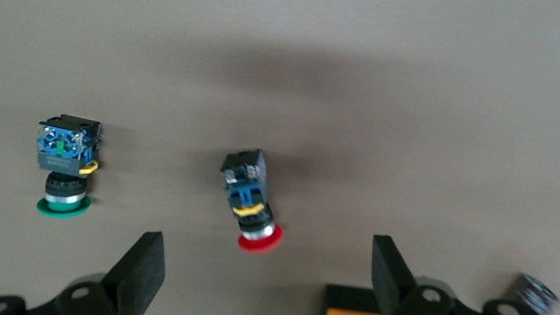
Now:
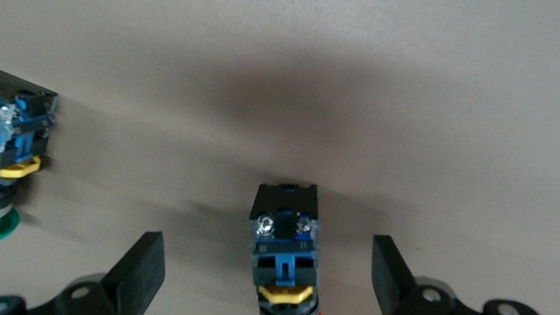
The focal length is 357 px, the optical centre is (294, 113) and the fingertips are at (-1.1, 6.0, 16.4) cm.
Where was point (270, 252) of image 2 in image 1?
[235, 188]
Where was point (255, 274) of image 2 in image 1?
[229, 202]
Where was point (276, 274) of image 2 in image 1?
[241, 200]
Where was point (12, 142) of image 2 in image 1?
[83, 153]
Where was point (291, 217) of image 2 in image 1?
[243, 167]
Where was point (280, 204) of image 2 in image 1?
[237, 162]
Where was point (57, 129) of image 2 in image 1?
[103, 143]
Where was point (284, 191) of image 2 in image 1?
[240, 155]
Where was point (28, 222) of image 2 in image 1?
[95, 202]
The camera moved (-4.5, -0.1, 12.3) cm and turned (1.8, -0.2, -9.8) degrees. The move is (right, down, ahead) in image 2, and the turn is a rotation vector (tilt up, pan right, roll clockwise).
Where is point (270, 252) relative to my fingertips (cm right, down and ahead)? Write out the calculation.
Match in image 1: (235, 188)
Lens distortion: small
Without the rotation = (235, 188) rotated by (-1.8, 0.2, 9.8) degrees = (223, 189)
Disparity in y = 189 - 252 = -63 px
Pixels from centre = 189 - 113 = 76 px
Depth = (focal length · move down - pixels from centre · move ahead) / disparity = (357 · (-0.1) - 76 · 12.3) / (-63) = (-35.7 - 934.8) / (-63) = -970.5 / (-63) = 15.4 cm
Right of the camera = (x - centre x) · depth / focal length = (270 - 294) · 15.4 / 357 = -1.0 cm
Down from the camera = (y - centre y) · depth / focal length = (252 - 113) · 15.4 / 357 = 6.0 cm
Offset = (right, down, depth) - fingertips = (-1.0, 6.0, 15.4) - (-1.1, 6.0, 16.4) = (0.1, 0.0, -1.0) cm
Between the fingers? yes
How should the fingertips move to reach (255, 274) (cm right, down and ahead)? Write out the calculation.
Match in image 1: (229, 202)
Lens distortion: small
Without the rotation = (229, 202) rotated by (-1.8, 0.2, 9.8) degrees = (215, 201)
Disparity in y = 201 - 274 = -73 px
Pixels from centre = 201 - 113 = 88 px
Depth = (focal length · move down - pixels from centre · move ahead) / disparity = (357 · (-0.1) - 88 · 12.3) / (-73) = (-35.7 - 1082.4) / (-73) = -1118.1 / (-73) = 15.3 cm
Right of the camera = (x - centre x) · depth / focal length = (255 - 294) · 15.3 / 357 = -1.7 cm
Down from the camera = (y - centre y) · depth / focal length = (274 - 113) · 15.3 / 357 = 6.9 cm
Offset = (right, down, depth) - fingertips = (-1.7, 6.9, 15.3) - (-1.1, 6.0, 16.4) = (-0.6, 0.9, -1.1) cm
Between the fingers? yes
